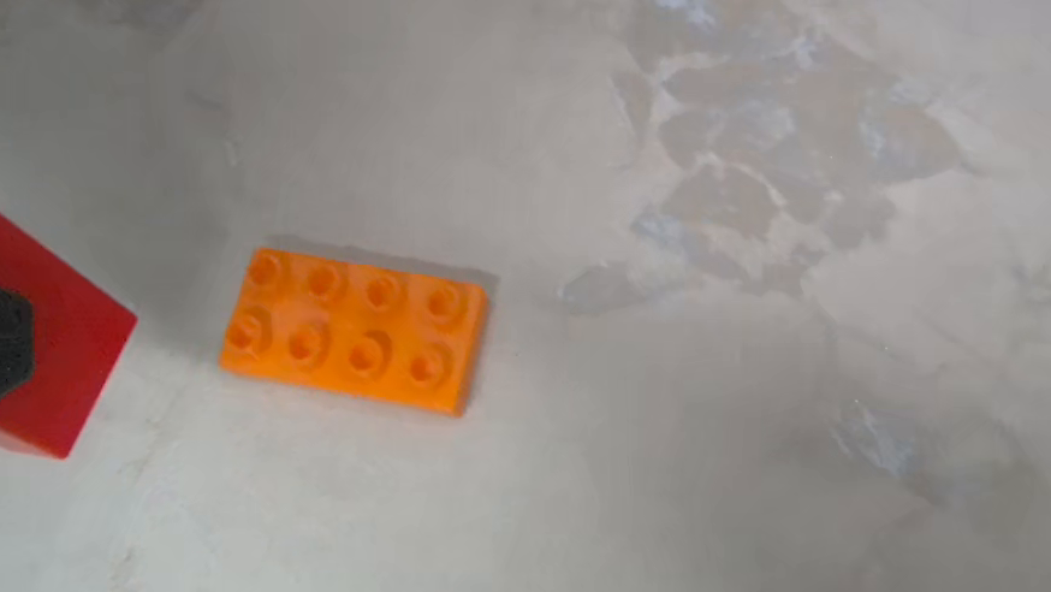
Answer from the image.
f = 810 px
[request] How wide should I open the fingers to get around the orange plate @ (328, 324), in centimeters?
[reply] 3.1 centimeters
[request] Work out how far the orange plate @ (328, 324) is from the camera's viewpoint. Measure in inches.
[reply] 8.3 inches
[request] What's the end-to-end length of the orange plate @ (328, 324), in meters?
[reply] 0.065 meters
